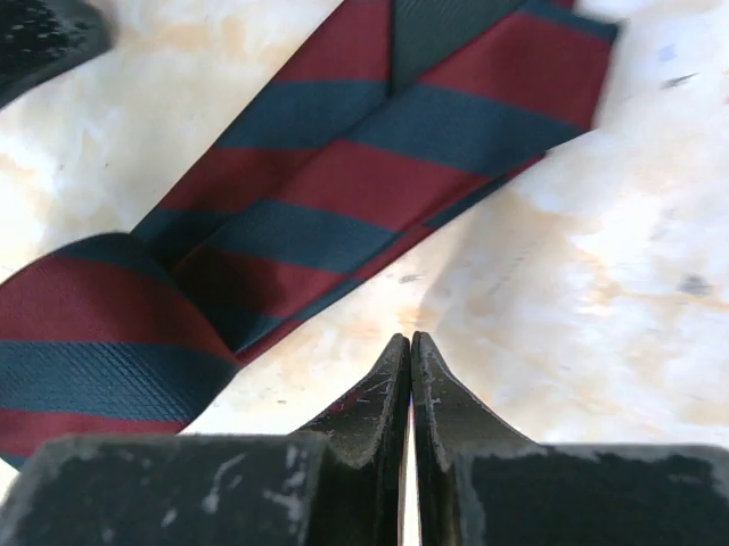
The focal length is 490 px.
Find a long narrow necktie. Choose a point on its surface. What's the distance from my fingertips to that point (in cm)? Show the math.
Where the fingertips would meet: at (412, 344), depth: about 14.9 cm
Long narrow necktie: at (100, 347), depth: about 12.7 cm
Forward = object depth - fingertip depth = 12.7 - 14.9 = -2.2 cm
Right of the fingertips: about -8.0 cm
Down from the fingertips: about -0.2 cm
Total distance = sqrt(forward^2 + right^2 + down^2) = sqrt((-2.2)^2 + (-8.0)^2 + (-0.2)^2) = 8.3 cm
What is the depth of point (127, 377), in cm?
12.7
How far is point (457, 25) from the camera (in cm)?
13.3
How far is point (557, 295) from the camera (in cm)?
15.3
